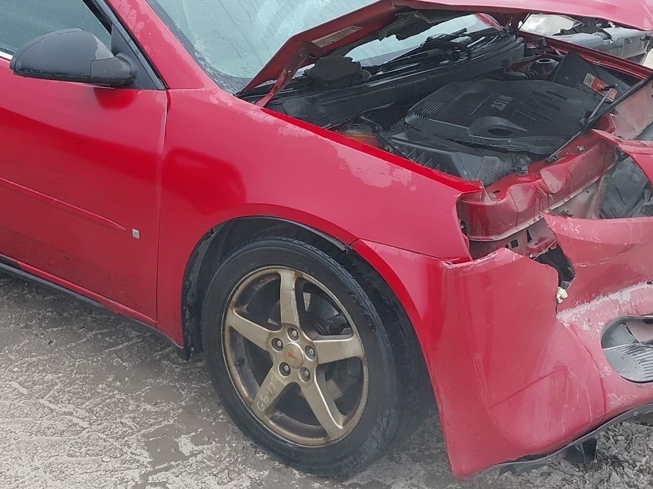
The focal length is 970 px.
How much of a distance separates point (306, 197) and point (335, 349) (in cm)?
44

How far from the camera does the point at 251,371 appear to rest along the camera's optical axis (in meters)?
3.06

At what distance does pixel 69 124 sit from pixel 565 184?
1570 millimetres

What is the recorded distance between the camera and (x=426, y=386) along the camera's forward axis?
2731mm

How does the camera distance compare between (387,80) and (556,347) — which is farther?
(387,80)

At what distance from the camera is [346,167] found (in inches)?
104

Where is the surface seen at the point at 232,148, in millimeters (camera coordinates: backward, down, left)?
(-2823, -281, 273)

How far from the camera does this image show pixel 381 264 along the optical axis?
2.57m

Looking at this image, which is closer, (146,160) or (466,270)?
(466,270)

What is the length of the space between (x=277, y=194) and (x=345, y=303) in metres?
0.36

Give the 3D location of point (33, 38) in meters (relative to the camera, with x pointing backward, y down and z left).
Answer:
(-3.26, -0.71, 1.00)

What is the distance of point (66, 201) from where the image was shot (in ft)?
10.5

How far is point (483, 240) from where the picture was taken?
2547mm

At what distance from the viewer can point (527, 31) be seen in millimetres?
3882

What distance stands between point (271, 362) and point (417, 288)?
0.67 meters

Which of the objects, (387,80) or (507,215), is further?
(387,80)

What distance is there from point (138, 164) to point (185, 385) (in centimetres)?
88

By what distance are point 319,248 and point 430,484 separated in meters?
0.82

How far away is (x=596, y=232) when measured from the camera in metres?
2.75

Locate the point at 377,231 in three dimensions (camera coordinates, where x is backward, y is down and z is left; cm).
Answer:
(-257, -4, -13)

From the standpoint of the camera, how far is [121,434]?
10.4ft
